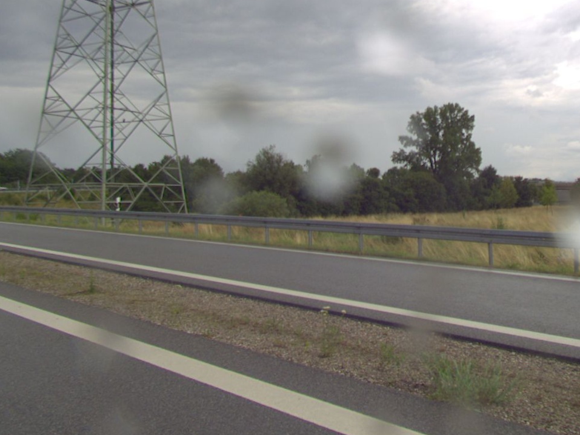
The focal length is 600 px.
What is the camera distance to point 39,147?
57.9m

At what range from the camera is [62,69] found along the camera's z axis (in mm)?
57325

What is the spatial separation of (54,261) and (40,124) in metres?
48.7

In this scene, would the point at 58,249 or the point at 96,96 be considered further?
the point at 96,96

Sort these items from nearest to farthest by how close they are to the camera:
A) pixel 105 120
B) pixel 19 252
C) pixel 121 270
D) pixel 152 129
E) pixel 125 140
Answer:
pixel 121 270 < pixel 19 252 < pixel 105 120 < pixel 152 129 < pixel 125 140

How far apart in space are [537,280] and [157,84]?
181ft

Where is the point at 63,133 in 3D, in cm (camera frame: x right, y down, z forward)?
(-2098, -780, 6021)

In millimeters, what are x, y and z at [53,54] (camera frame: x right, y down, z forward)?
(-21386, -14663, 58287)

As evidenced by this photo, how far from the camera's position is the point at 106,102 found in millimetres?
54223

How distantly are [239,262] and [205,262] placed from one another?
730 millimetres

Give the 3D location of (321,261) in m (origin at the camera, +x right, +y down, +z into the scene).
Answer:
(0.75, 0.96, 13.76)

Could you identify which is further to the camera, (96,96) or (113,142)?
(113,142)

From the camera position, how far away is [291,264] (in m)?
13.5

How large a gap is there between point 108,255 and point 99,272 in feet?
12.0

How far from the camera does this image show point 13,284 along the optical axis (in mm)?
10667

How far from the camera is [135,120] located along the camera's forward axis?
2233 inches

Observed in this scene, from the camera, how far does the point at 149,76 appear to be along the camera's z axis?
61435 millimetres

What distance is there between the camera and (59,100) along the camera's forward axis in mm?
59365

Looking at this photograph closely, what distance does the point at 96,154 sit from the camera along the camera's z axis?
2124 inches

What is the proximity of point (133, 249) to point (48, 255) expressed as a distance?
7.82 feet

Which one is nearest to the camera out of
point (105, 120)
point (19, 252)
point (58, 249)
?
point (19, 252)

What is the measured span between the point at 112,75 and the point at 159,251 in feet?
170

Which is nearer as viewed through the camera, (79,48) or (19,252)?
(19,252)
